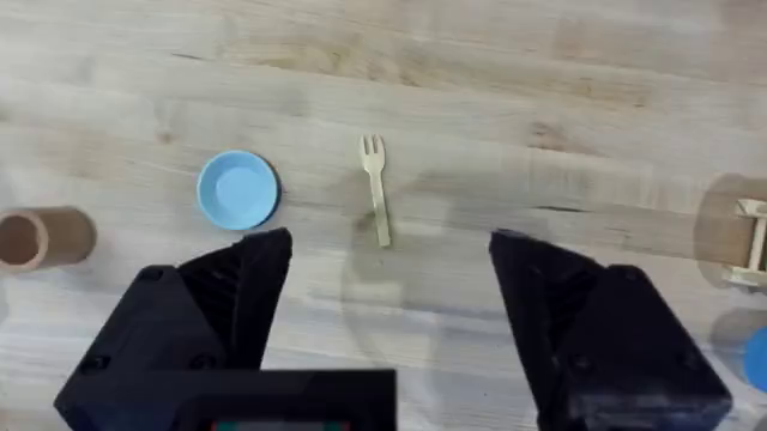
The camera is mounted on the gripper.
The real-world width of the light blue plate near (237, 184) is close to 7.9 cm.
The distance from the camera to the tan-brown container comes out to 38.7 cm.
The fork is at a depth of 43.9 cm.
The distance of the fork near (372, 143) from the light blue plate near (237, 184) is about 14.0 cm.
